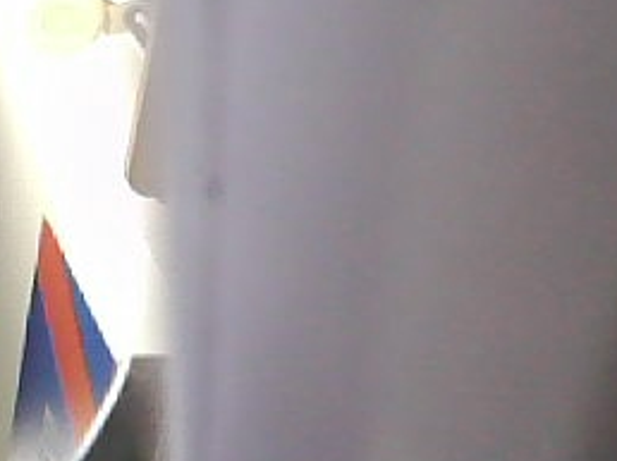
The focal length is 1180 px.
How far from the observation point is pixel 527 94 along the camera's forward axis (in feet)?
0.193

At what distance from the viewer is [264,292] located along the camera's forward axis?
6.6 centimetres

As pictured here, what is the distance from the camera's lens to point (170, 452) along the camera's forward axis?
0.313 feet

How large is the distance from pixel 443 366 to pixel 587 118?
0.053ft

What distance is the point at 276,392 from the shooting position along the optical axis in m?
0.140

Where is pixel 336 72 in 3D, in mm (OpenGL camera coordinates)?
(1, 8, -60)

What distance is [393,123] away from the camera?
6.2cm

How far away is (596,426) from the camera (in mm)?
76

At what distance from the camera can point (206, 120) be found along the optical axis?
0.207 ft

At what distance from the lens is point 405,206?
0.062 metres

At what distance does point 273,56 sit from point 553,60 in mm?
14

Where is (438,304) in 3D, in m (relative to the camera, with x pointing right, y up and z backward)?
(0.007, -0.004, -0.064)

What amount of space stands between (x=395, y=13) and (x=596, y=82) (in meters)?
0.010

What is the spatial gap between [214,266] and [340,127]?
0.010 metres

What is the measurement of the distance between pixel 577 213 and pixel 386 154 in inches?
0.40

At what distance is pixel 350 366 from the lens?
0.228ft

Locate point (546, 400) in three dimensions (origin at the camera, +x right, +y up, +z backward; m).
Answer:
(0.013, -0.009, -0.068)
